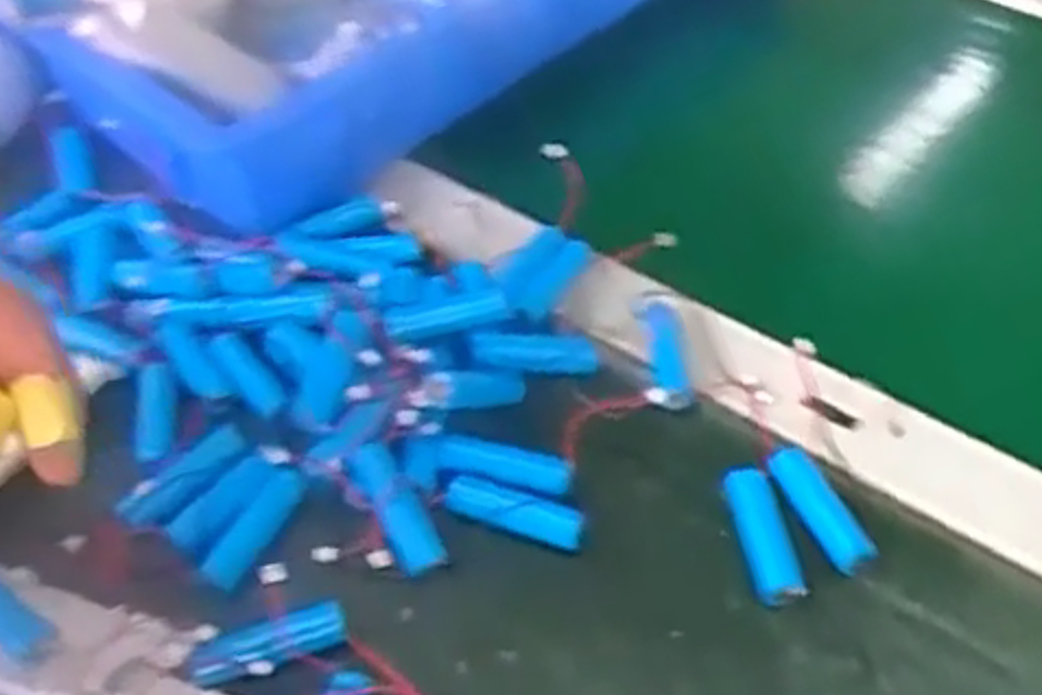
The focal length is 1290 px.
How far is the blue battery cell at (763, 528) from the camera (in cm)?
47.1
